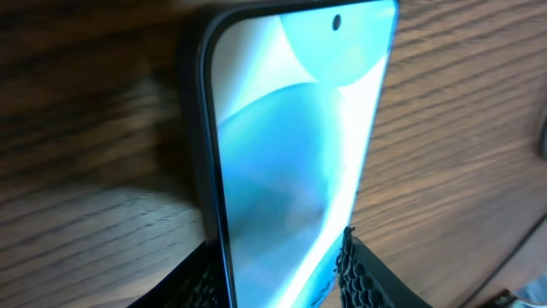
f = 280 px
1. Which way should you move, and how far in each direction, so you point directly at the phone, in meters?
0.003 m right, 0.062 m up
2. Report the depth value at the phone. [meters]
0.070 m
